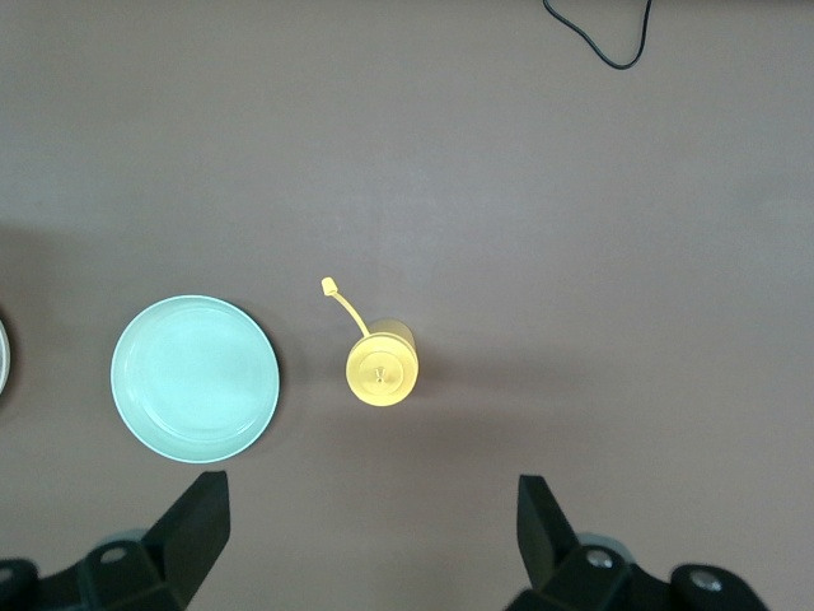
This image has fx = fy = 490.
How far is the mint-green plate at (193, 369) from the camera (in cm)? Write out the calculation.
True size: about 19.6 cm
Edge pixels: (111, 379), (279, 379)
Size in pixels = 279 - 111 = 168 px
Distance from the camera = focal length * true size / size in pixels = 490 * 19.6 / 168 = 57.2 cm
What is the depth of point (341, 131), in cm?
57.0
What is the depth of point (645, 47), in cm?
55.6
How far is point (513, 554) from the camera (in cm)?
60.0
